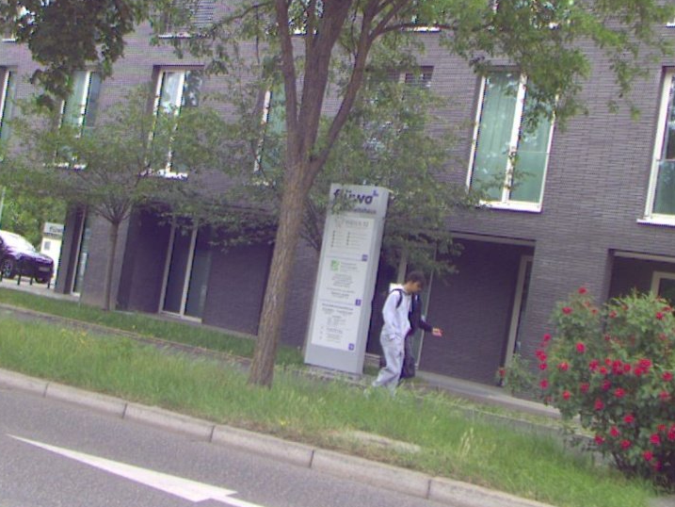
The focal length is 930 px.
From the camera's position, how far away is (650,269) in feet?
60.0

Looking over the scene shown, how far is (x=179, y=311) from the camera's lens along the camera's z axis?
2425 centimetres

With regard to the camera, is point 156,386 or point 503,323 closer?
point 156,386

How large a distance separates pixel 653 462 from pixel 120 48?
9124mm

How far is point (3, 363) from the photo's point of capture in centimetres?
950

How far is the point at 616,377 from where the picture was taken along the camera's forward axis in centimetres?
782

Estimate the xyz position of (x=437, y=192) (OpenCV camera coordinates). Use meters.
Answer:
(1.64, -0.98, 15.91)

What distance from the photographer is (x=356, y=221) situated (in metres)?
15.3

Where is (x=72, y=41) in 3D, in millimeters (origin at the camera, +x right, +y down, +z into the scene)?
(-3658, -2796, 12567)

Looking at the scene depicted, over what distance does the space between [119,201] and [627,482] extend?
1240 centimetres

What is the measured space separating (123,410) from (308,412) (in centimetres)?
172

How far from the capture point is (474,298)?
787 inches

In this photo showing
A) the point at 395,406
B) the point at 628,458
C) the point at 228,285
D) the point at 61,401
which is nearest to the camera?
the point at 628,458

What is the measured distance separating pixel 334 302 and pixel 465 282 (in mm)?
5537

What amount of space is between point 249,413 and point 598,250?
1050 cm

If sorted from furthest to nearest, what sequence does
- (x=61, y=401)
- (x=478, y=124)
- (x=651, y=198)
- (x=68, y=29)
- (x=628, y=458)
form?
1. (x=478, y=124)
2. (x=651, y=198)
3. (x=68, y=29)
4. (x=61, y=401)
5. (x=628, y=458)

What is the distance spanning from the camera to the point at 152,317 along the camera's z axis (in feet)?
66.1

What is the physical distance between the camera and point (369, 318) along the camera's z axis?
12398 mm

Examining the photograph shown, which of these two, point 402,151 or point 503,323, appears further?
point 503,323

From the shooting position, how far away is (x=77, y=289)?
26.8m

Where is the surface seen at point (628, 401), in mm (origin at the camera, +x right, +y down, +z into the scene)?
(2369, 1179, 7858)

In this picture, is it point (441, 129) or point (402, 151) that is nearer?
point (402, 151)

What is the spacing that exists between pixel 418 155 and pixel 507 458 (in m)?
9.94
